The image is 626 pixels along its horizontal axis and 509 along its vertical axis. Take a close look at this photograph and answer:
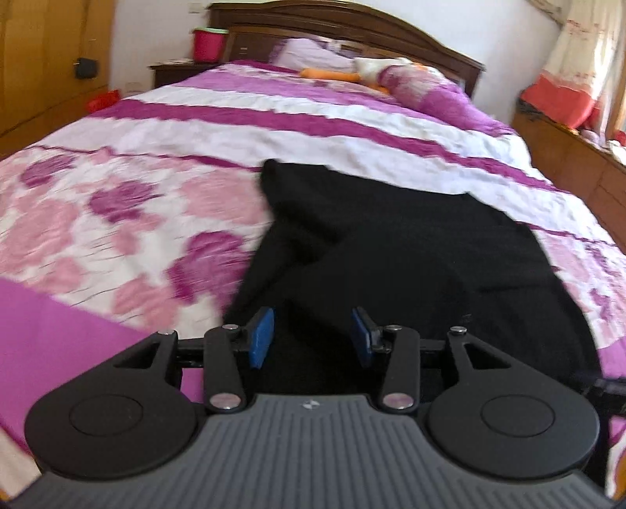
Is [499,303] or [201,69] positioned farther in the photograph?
[201,69]

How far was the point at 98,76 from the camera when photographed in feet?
5.222

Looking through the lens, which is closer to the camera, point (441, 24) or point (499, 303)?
point (499, 303)

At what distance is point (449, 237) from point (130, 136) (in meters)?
0.552

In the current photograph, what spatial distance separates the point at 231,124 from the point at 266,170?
0.829ft

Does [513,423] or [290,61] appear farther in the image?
[290,61]

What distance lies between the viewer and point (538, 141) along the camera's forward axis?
1.653 meters

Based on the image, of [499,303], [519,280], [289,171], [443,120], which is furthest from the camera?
[443,120]

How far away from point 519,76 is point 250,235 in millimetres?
2764

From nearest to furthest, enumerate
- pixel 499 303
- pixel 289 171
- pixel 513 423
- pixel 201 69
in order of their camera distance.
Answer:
pixel 513 423, pixel 499 303, pixel 289 171, pixel 201 69

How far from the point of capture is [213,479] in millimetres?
36

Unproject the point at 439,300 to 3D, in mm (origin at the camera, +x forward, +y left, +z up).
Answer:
(214, -101, -43)

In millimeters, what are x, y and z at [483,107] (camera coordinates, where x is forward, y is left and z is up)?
(1963, -1449, 1171)

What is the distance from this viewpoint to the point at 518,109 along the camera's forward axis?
1859 mm

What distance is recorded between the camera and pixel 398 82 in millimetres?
1136

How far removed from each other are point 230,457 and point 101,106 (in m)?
2.630

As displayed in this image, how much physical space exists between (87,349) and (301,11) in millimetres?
2225

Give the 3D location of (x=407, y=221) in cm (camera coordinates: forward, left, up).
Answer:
(34.2, -11.5, 3.0)

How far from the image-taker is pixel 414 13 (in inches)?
61.27

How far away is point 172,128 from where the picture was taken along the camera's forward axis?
0.493 meters

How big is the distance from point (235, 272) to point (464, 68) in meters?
2.414

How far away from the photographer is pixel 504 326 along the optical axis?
0.765ft

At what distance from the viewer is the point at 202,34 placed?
1.495 metres
